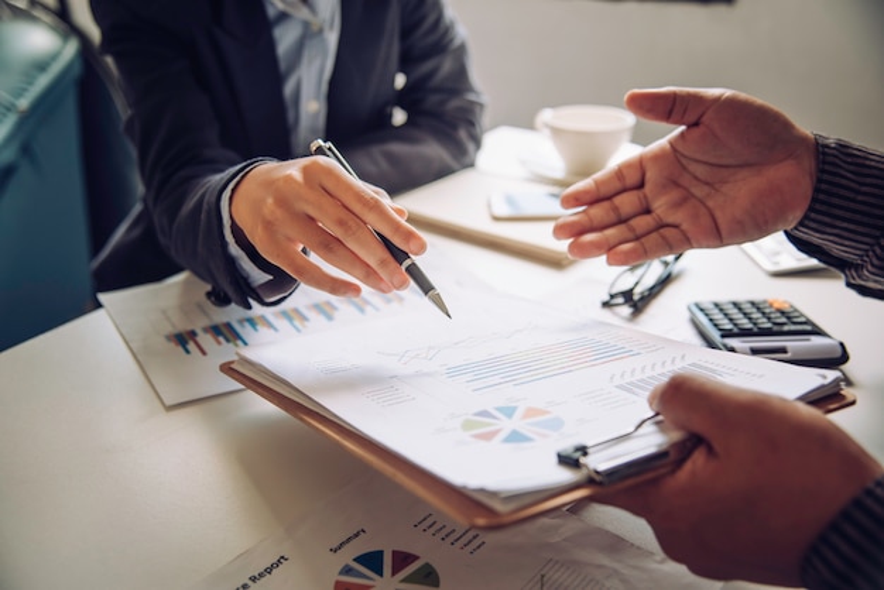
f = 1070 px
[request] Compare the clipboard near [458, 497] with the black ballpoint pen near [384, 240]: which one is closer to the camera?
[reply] The clipboard.
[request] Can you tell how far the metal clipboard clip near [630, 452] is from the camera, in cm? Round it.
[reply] Approximately 55cm.
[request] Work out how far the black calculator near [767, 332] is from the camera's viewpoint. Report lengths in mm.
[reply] Approximately 717mm.
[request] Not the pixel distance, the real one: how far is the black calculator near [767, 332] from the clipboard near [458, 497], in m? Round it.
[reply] Approximately 0.29m.
